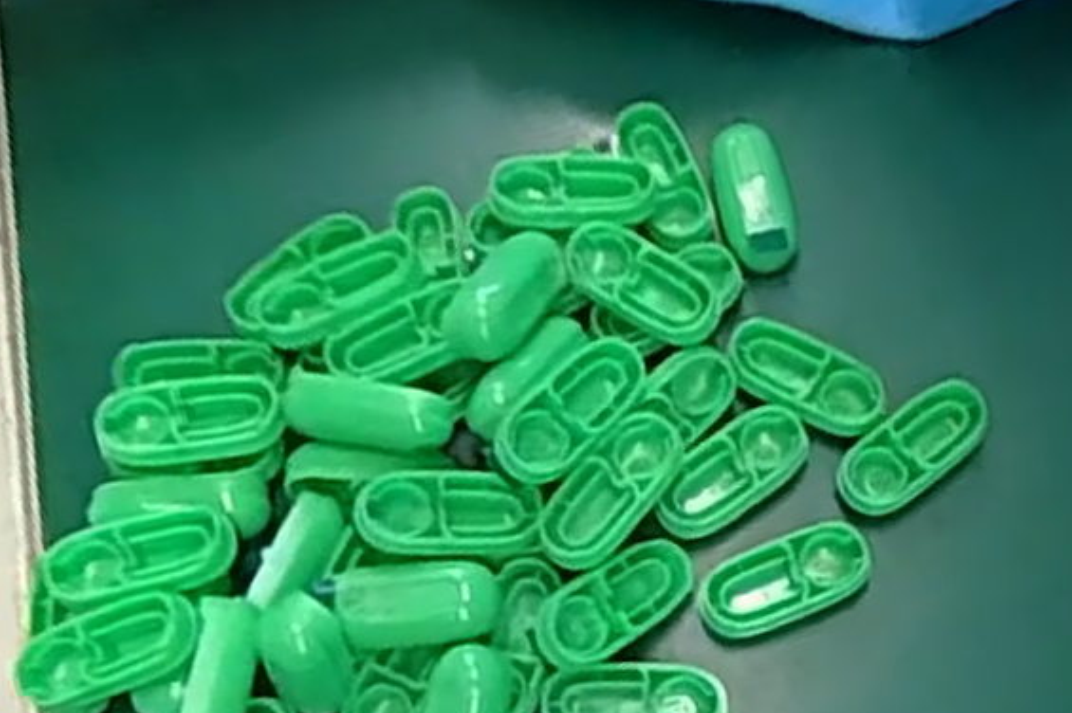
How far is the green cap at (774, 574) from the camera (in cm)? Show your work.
Endpoints: (699, 616), (870, 547)
Physical size ≈ 3.6 cm
Size in pixels = √((870 - 699)² + (616 - 547)²) = 184 px
Focal length ≈ 1390 px
Depth = focal length × physical size / size in pixels = 1390 × 3.6 / 184 = 27.2 cm
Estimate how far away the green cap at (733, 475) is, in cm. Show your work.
Endpoints: (661, 527), (802, 422)
Physical size ≈ 3.5 cm
Size in pixels = √((802 - 661)² + (527 - 422)²) = 176 px
Depth = focal length × physical size / size in pixels = 1390 × 3.5 / 176 = 27.6 cm
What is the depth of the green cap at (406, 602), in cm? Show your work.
Endpoints: (332, 610), (501, 595)
Physical size ≈ 3.1 cm
Size in pixels = √((501 - 332)² + (610 - 595)²) = 170 px
Depth = focal length × physical size / size in pixels = 1390 × 3.1 / 170 = 25.3 cm
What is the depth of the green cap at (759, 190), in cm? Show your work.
Endpoints: (737, 120), (768, 276)
Physical size ≈ 3.4 cm
Size in pixels = √((768 - 737)² + (276 - 120)²) = 159 px
Depth = focal length × physical size / size in pixels = 1390 × 3.4 / 159 = 29.7 cm
